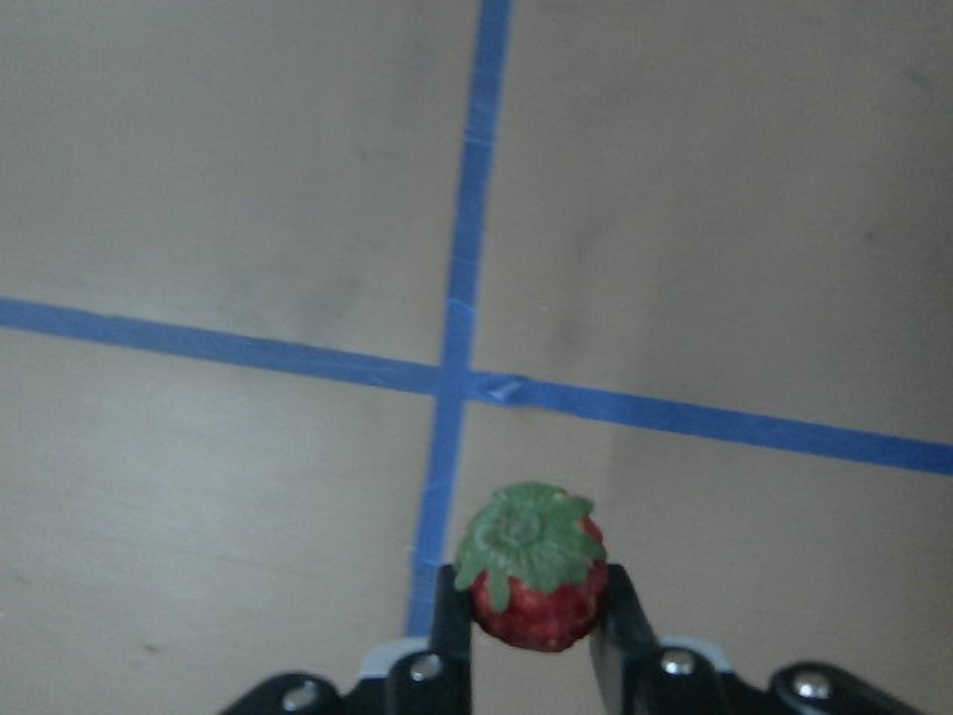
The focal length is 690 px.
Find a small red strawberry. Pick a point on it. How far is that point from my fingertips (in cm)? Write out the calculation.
Where the fingertips would meet: pixel (531, 608), depth ≈ 16.0 cm
Small red strawberry: pixel (530, 554), depth ≈ 13.3 cm
Ahead = object depth − fingertip depth = 13.3 − 16.0 = -2.7 cm
Right of the fingertips ≈ -0.2 cm
Down from the fingertips ≈ -2.0 cm
Total distance = √(ahead² + right² + down²) = √((-2.7)² + (-0.2)² + (-2.0)²) = 3.4 cm
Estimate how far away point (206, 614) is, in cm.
23.6
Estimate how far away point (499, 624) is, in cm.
13.3
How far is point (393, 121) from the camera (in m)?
0.218
